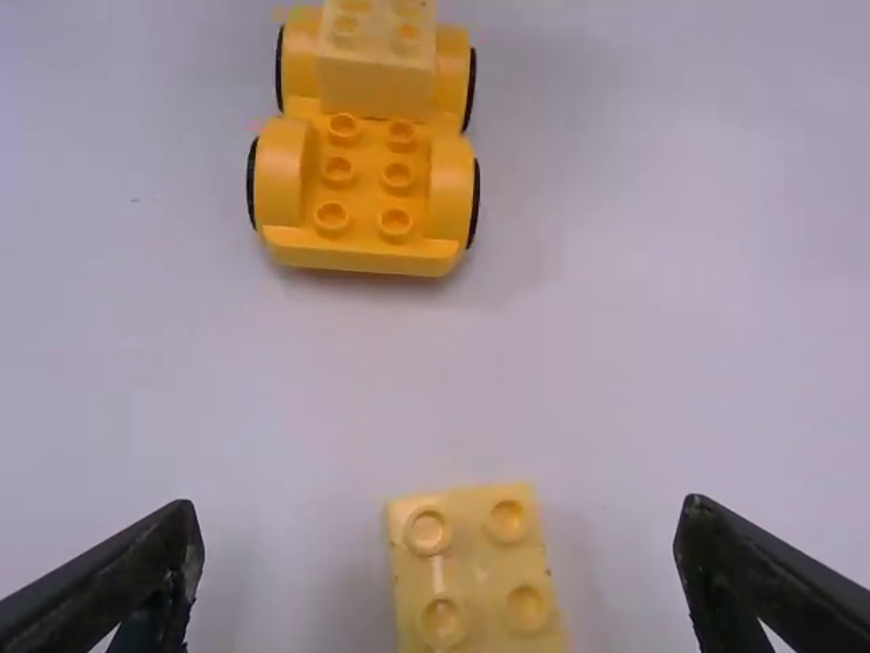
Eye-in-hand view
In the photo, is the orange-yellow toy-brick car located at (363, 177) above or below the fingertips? Above.
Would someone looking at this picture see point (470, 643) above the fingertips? No.
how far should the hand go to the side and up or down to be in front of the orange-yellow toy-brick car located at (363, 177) 21 millimeters left, 47 millimeters up.
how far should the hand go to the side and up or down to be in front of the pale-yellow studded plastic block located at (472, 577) 6 millimeters right, 17 millimeters down.
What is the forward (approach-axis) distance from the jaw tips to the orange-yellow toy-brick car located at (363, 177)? 80 millimeters.
